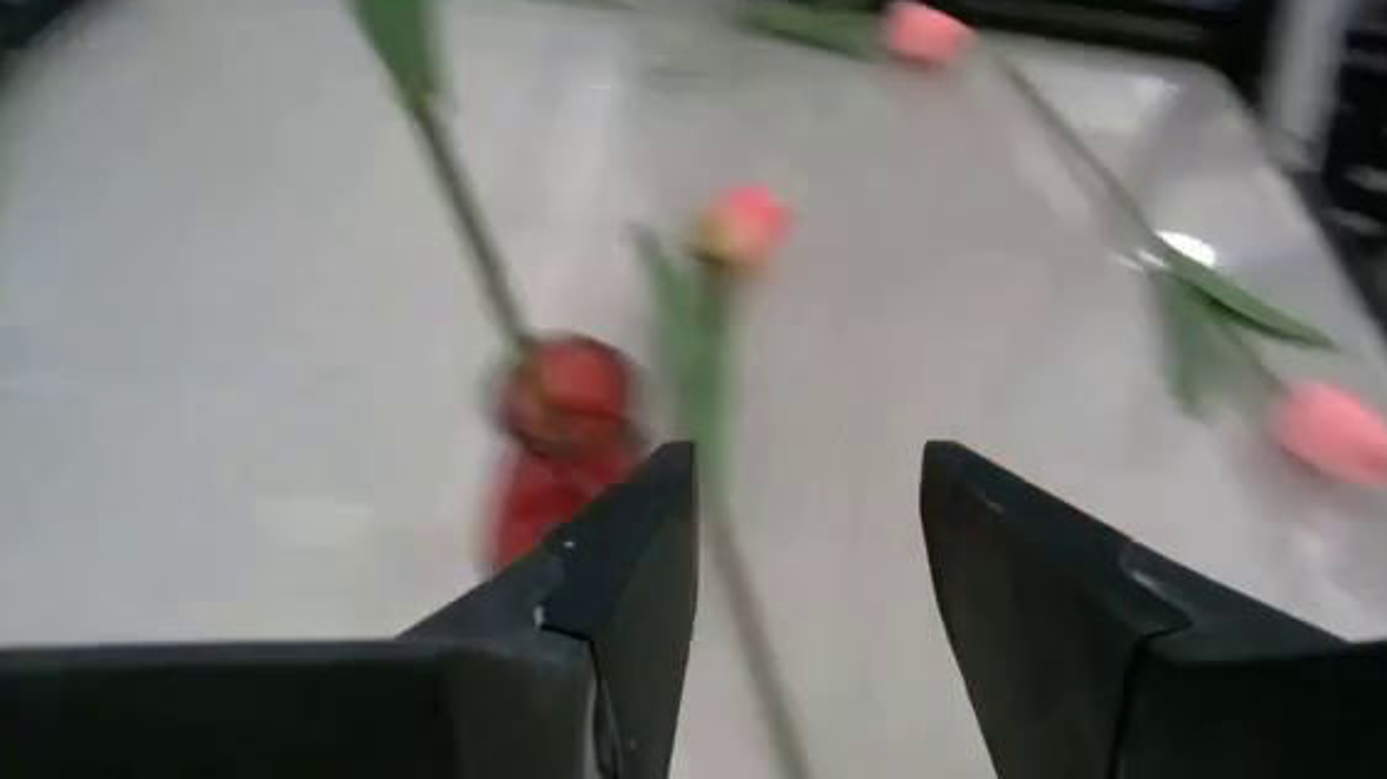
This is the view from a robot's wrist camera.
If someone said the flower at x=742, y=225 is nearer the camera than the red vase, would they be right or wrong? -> wrong
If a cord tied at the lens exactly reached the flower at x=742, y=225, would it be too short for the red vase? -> no
